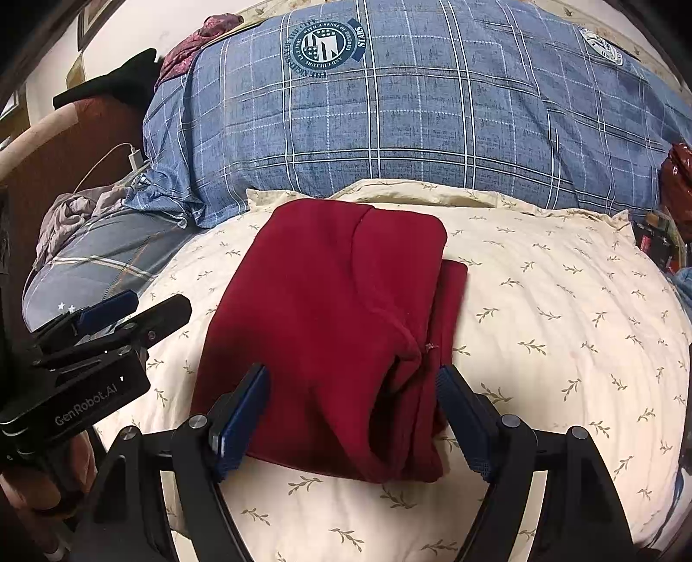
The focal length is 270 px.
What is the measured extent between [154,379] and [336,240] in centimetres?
25.1

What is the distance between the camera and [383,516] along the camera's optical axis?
5.15 inches

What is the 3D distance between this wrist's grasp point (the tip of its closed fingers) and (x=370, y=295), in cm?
8.8

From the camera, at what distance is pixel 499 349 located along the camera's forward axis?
191 mm

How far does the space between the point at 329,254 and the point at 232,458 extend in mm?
183

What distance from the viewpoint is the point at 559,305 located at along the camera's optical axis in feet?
0.674

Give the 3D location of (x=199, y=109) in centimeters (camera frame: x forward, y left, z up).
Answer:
(41.3, 33.2, 40.9)

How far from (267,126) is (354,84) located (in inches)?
6.92

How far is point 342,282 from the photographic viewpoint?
21.6 centimetres

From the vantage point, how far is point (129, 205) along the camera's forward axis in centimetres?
41.9

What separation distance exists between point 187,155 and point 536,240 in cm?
67.2

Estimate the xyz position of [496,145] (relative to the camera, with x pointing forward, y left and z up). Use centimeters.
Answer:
(33.0, -23.3, 23.7)

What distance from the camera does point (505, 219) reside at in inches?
12.99

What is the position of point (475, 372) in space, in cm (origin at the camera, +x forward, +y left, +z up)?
(18.5, -9.7, -6.0)

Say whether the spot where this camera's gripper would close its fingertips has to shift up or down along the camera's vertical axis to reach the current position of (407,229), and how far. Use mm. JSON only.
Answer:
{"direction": "up", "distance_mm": 98}

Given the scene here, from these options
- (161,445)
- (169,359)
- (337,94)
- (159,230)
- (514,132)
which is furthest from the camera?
(159,230)

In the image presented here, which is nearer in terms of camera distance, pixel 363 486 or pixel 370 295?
pixel 363 486

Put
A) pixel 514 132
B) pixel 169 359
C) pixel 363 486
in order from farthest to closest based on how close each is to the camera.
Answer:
pixel 514 132
pixel 169 359
pixel 363 486

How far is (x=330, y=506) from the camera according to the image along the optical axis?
144 millimetres

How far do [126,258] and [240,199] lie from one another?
0.268 metres

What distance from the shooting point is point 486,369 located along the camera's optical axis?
0.183m

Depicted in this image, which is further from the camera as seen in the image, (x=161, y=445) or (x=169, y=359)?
(x=169, y=359)

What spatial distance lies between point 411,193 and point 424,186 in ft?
0.084

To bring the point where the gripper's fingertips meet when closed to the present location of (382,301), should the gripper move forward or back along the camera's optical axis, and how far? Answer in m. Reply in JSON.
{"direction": "forward", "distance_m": 0.075}

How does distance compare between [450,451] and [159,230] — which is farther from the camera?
[159,230]

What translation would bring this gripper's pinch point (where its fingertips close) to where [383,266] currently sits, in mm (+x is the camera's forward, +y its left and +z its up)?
(94, -27, 60)

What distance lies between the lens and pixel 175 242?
1.569ft
